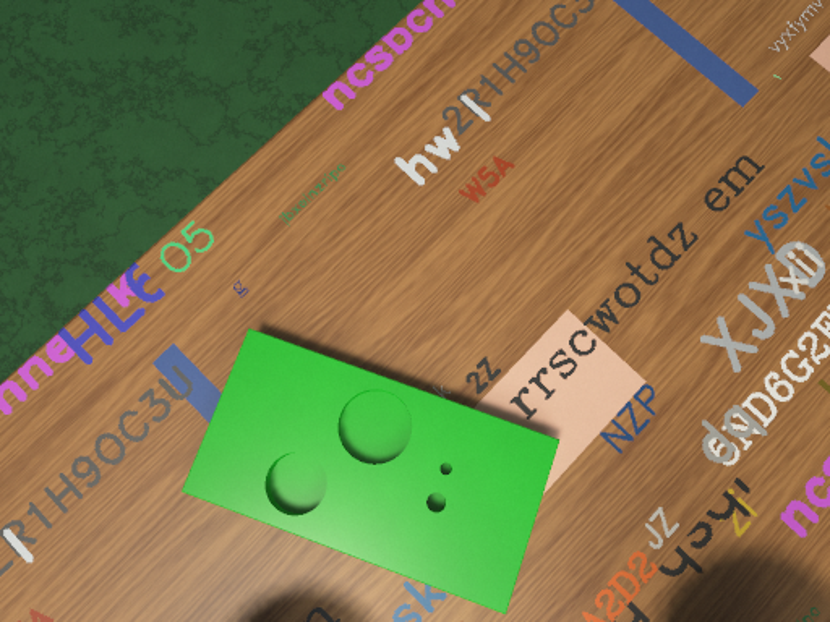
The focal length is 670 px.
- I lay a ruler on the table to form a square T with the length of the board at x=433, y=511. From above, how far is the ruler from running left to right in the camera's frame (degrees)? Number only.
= 71
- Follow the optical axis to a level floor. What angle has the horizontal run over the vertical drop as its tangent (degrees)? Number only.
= 11
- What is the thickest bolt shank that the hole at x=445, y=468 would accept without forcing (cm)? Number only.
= 0.5
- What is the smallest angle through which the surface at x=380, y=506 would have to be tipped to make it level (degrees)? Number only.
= 0
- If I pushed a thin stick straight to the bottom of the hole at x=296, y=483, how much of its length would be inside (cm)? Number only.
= 1.0
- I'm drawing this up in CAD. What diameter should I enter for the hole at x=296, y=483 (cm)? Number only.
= 2.7
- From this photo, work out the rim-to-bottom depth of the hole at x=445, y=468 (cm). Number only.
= 0.8
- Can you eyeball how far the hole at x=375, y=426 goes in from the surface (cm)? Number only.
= 0.8
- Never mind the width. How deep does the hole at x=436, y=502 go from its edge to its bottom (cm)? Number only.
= 1.1
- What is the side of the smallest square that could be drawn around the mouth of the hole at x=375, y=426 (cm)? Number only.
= 3.3
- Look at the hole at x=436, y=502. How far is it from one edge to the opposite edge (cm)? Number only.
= 0.9
